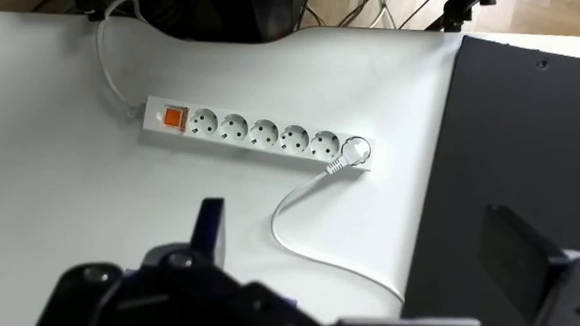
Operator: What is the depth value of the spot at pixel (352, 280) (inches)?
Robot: 27.2in
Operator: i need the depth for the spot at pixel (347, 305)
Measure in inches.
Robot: 27.2in
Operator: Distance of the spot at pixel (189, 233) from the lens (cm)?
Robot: 68.8cm
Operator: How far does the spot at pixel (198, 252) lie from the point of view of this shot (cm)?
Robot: 12.1cm
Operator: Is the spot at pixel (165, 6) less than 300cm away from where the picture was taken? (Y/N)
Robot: Y
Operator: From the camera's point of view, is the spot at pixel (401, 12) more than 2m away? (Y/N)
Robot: N
